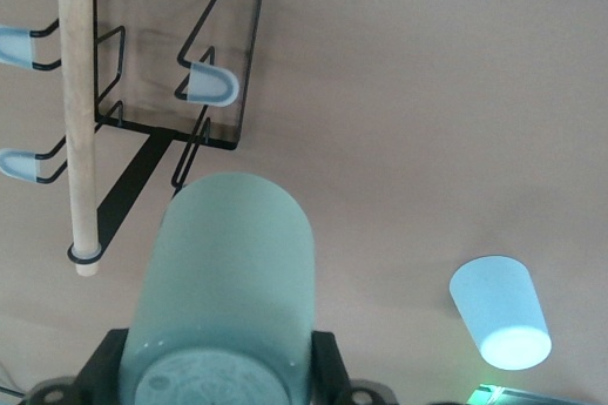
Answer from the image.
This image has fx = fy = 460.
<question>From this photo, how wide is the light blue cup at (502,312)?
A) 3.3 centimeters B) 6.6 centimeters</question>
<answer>B</answer>
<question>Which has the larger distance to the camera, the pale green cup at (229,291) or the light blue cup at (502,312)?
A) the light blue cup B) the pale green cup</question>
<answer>A</answer>
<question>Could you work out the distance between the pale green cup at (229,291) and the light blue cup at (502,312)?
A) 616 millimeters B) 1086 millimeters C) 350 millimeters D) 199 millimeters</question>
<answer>C</answer>
